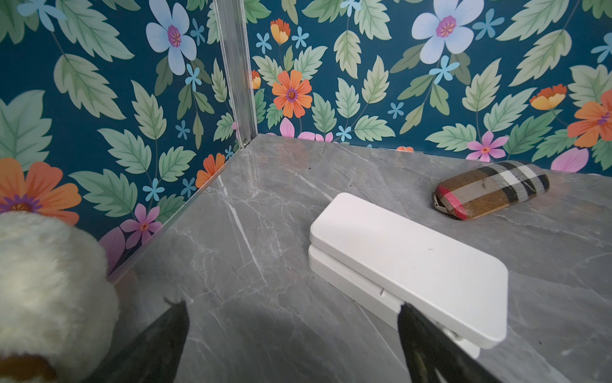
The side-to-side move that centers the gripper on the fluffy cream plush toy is 0.132 m to the left.
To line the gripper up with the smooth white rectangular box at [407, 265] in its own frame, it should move 0.087 m to the right and 0.033 m down.
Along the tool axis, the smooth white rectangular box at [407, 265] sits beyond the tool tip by 0.061 m.
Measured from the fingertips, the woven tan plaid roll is 0.294 m away.
